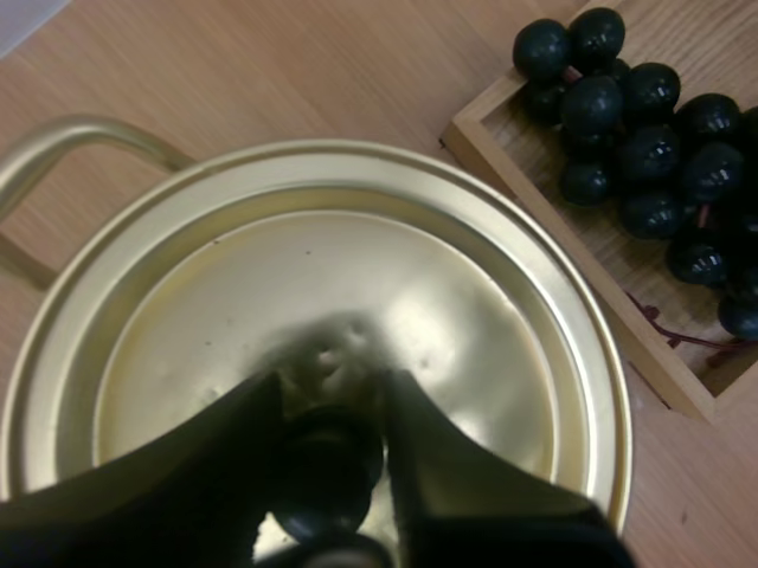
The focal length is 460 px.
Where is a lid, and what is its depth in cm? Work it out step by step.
Location: (333, 263)
Edges: (39, 312), (612, 341)
Size in the image = sqrt((612 - 39)**2 + (341 - 312)**2) = 574 px
Real size ~ 15.5 cm
Distance from the camera = focal length * real size / size in the image = 460 * 15.5 / 574 = 12.4 cm
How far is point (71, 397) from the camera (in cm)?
12.3
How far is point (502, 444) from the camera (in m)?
0.131
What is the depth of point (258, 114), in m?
0.199
